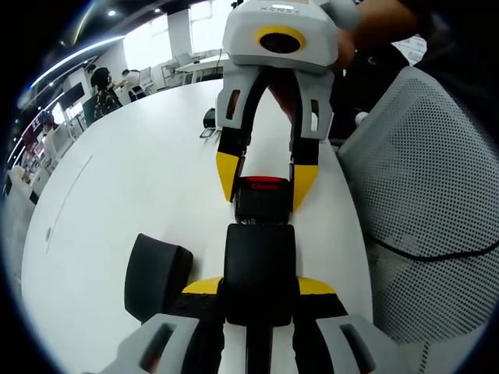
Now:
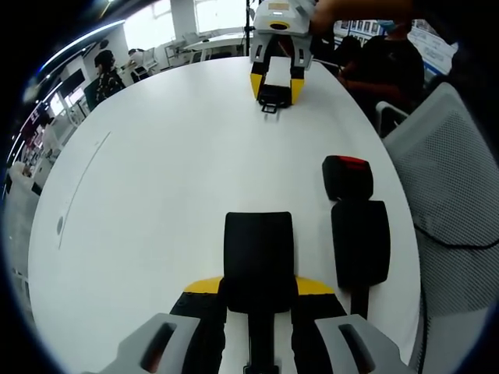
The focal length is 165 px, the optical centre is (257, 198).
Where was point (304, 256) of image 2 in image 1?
[201, 279]
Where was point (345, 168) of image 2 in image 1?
[249, 189]
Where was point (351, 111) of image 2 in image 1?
hidden
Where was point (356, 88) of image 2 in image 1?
[336, 103]
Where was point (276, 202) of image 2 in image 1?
[186, 225]
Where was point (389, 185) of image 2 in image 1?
[332, 203]
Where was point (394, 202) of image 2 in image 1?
[337, 223]
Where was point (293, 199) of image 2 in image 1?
[201, 223]
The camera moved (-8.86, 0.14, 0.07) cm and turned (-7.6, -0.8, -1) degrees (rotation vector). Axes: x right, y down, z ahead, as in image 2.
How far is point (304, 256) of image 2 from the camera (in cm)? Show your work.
In image 1: (201, 279)
Lens distortion: too large to triangulate
Depth by eye ≈ 13.3 cm
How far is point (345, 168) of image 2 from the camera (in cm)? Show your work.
In image 1: (249, 189)
Lens distortion: too large to triangulate
Depth by eye ≈ 14.0 cm
